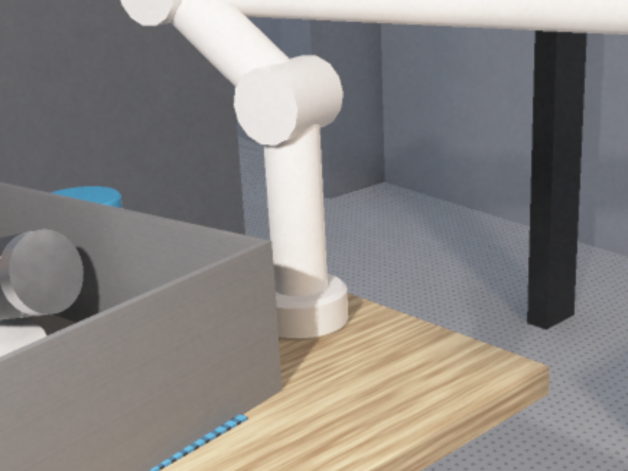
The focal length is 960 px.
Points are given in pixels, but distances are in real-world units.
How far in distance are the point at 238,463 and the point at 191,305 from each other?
0.357 feet

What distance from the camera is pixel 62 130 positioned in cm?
210.9

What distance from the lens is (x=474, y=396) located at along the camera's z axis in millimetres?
700

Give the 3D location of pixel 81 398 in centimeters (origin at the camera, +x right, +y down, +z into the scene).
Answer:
(-13.8, 9.7, 57.0)

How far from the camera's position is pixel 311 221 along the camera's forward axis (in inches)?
31.13

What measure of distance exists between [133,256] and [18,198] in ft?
0.493

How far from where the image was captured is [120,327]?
58.5cm

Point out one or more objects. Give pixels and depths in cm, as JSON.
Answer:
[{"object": "bottle", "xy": [12, 278], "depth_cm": 73.6}]

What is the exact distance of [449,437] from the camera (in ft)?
2.204

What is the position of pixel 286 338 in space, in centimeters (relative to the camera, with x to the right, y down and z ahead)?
(-2.3, 8.7, 80.8)

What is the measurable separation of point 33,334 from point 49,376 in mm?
265

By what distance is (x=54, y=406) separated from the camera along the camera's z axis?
555 millimetres

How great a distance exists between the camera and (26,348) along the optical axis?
534 millimetres

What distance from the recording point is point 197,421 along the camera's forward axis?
654 mm
